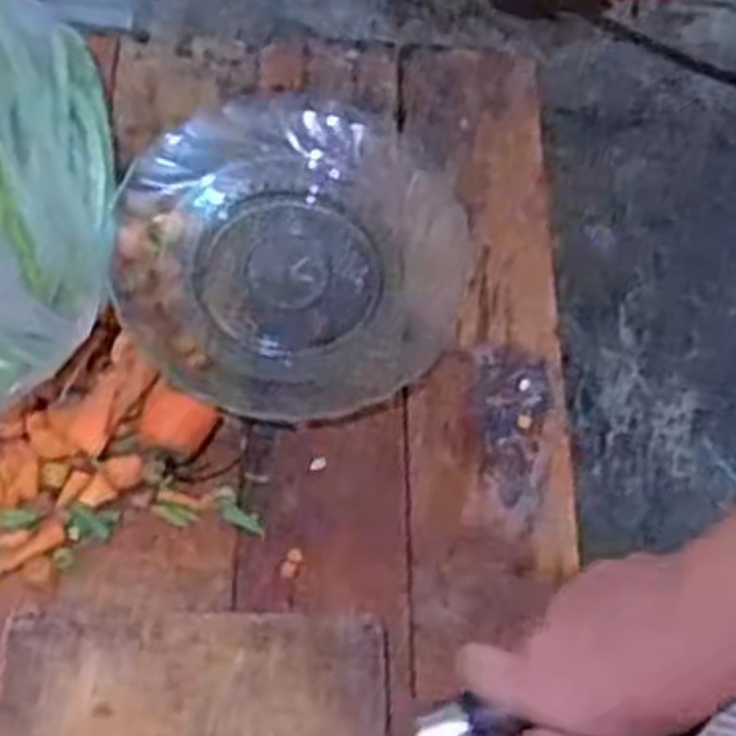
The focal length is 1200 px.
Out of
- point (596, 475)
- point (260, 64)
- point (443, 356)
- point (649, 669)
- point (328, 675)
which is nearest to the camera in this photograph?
point (649, 669)

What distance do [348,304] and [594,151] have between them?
1065 mm

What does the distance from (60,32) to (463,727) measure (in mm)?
420

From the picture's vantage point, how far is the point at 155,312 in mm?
633

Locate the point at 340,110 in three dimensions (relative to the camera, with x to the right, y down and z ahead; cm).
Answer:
(-1.6, -14.6, 67.2)

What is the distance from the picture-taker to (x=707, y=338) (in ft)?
5.029

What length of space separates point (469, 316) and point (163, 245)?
0.170 metres

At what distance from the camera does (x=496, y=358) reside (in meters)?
0.651

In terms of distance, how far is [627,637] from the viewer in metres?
0.491

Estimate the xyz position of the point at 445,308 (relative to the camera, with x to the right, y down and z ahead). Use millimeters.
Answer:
(41, -33, 656)

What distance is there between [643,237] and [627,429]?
0.937ft

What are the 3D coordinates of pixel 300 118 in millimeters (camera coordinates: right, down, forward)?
(-38, -141, 666)

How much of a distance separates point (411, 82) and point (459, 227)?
106 millimetres

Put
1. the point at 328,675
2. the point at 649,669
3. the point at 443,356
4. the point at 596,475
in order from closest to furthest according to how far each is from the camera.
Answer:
the point at 649,669 < the point at 328,675 < the point at 443,356 < the point at 596,475

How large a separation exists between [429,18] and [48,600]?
135.8 centimetres

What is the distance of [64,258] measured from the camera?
0.584m

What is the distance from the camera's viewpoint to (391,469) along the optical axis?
0.632 meters

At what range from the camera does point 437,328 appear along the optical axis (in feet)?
2.130

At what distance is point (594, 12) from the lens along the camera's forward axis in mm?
1759

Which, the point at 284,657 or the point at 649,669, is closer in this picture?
the point at 649,669

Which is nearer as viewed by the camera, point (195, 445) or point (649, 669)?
point (649, 669)

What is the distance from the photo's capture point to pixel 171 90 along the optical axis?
711 mm
